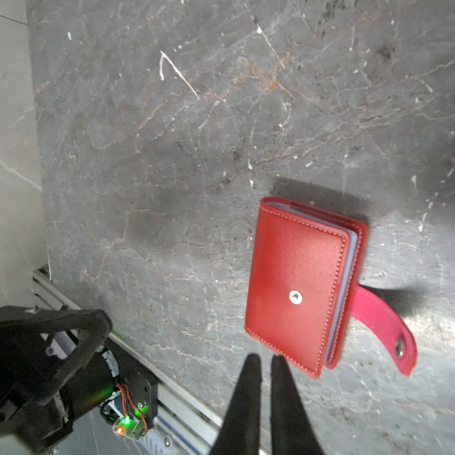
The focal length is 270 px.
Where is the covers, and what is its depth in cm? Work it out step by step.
Pixel: (295, 287)
Endpoints: (327, 367), (346, 216)
Size in the image = sqrt((346 - 327)^2 + (367 - 216)^2) = 152 px
Real size: about 10.0 cm
Distance = focal length * real size / size in the image = 270 * 10.0 / 152 = 17.8 cm
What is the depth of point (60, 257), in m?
0.473
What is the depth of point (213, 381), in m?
0.282
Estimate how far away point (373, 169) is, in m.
0.171
